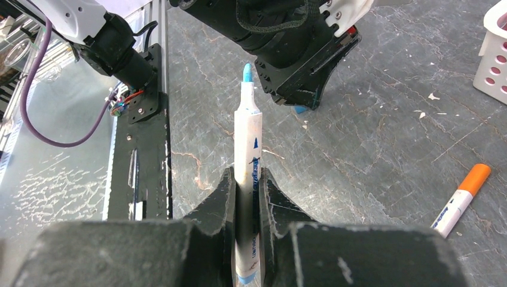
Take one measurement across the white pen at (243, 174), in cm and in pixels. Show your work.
Actual size ≈ 1.2 cm
Endpoints: (234, 174), (259, 174)
Size in the image = 259 - 234 = 25 px
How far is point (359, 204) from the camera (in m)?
0.265
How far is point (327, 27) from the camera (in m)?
0.219
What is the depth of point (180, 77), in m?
0.486
